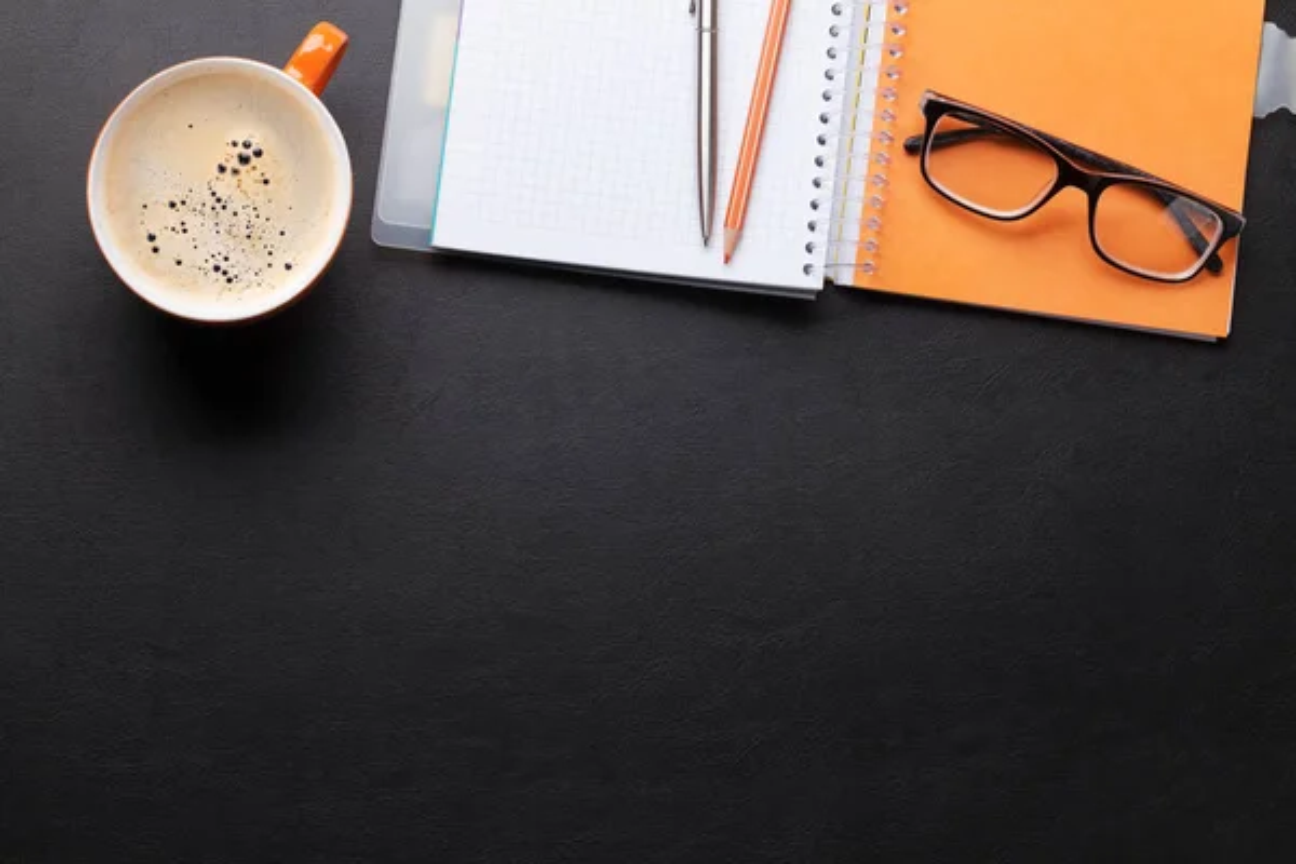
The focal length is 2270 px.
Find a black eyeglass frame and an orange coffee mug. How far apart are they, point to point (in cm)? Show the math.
Black eyeglass frame: pixel (1074, 178), depth ≈ 87.9 cm
Orange coffee mug: pixel (225, 184), depth ≈ 84.9 cm
Difference across the image ≈ 32.3 cm
Depth difference = 87.9 - 84.9 = 3.0 cm
Total distance = sqrt(difference across the image^2 + depth difference^2) = sqrt(32.3^2 + 3.0^2) = 32.4 cm
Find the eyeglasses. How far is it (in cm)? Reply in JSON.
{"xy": [1057, 165], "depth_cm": 88.4}
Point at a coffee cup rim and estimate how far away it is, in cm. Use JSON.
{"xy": [197, 303], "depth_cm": 84.2}
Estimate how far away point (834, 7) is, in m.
0.883
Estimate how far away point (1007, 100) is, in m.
0.892
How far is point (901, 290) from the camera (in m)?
0.887
